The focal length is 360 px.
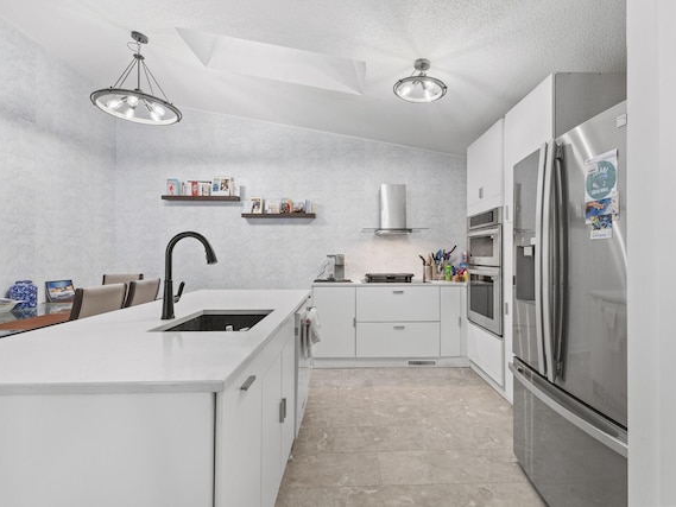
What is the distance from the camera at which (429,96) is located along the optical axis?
248 centimetres

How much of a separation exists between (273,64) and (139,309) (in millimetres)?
2396

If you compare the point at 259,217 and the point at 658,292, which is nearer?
the point at 658,292

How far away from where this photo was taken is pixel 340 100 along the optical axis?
3360 millimetres

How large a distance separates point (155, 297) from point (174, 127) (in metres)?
2.36

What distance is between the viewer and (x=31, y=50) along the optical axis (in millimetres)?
3324

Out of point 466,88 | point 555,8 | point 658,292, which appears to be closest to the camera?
point 658,292

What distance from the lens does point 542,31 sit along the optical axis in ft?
6.24

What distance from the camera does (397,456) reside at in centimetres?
205

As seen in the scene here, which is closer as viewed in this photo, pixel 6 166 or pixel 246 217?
pixel 6 166

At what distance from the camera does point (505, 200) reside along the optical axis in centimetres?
280

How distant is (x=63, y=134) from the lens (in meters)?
3.69

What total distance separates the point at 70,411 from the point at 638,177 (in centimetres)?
153

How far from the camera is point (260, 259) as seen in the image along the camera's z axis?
441 centimetres

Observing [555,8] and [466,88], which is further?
[466,88]

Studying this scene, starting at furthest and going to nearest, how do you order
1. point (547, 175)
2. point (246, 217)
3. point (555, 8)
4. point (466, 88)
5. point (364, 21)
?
point (246, 217) → point (466, 88) → point (364, 21) → point (555, 8) → point (547, 175)

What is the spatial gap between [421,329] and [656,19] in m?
3.13

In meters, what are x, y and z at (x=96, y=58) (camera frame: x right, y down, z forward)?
(-2.31, -1.88, 3.56)

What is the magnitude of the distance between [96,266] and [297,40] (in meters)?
3.40

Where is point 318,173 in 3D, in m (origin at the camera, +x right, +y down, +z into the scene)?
(-0.22, -0.97, 4.39)

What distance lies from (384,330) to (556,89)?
2577mm

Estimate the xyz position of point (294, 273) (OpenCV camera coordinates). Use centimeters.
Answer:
(-53, 25, 439)

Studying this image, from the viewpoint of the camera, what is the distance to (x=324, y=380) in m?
3.37
